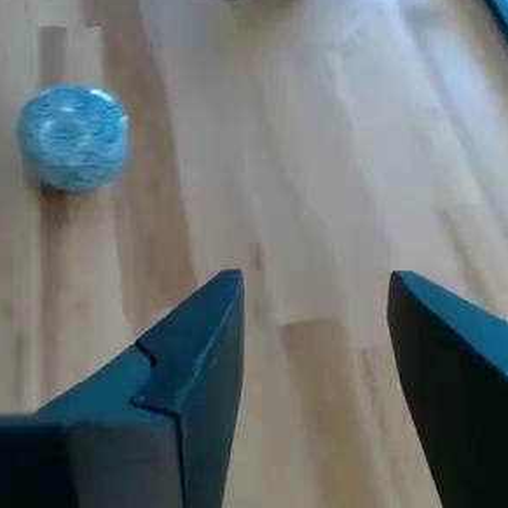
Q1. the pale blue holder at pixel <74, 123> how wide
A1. Roughly 60 millimetres.

